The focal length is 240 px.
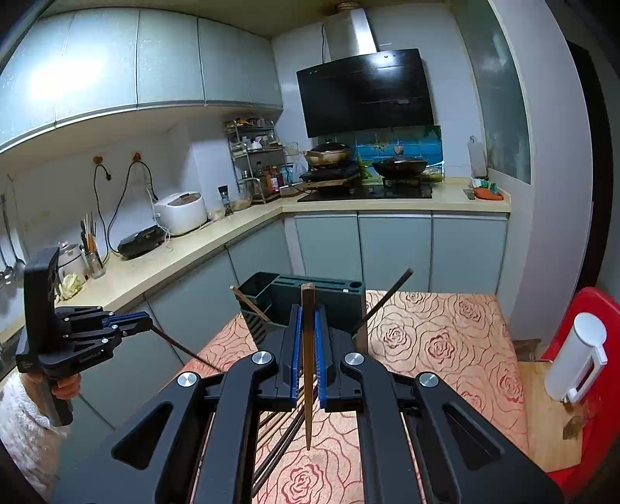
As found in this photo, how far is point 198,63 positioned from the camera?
0.896 meters

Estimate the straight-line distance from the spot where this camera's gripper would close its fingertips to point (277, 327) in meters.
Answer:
0.265

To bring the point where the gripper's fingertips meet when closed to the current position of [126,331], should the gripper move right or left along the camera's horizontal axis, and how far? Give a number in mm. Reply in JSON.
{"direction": "left", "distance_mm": 194}

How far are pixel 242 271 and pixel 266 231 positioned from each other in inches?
10.33

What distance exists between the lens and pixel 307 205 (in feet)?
4.136

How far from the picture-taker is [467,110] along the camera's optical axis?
1044 mm

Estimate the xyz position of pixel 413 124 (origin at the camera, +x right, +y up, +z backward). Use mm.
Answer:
(631, 779, -1180)

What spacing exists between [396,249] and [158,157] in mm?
1527

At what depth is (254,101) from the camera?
4.367ft

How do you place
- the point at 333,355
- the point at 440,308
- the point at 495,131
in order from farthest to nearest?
the point at 495,131 → the point at 440,308 → the point at 333,355

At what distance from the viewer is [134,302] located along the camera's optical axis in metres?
0.632

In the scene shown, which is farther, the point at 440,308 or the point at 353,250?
the point at 353,250

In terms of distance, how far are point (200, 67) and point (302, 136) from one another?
3.059ft

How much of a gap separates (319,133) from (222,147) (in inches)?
25.87

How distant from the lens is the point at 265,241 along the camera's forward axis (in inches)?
49.06

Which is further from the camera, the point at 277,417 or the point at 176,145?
the point at 176,145

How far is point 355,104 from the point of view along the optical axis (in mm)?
1273

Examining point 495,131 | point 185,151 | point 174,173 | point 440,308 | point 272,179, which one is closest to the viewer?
point 440,308

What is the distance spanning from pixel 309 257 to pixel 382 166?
65.7 cm

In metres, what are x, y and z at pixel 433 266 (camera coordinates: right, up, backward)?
(0.615, -0.059, -1.064)

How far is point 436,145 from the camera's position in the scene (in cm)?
125.6

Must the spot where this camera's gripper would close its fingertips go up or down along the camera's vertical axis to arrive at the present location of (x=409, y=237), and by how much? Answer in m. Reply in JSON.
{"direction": "up", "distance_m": 0.116}

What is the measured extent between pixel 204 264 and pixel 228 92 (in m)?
1.036

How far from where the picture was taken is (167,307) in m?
0.753

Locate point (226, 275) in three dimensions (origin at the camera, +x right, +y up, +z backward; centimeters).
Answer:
(-36.2, -9.2, -101.7)

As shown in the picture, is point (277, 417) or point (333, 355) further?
point (277, 417)

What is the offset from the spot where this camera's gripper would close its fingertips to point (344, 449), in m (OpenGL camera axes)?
(0.050, -0.237, -0.121)
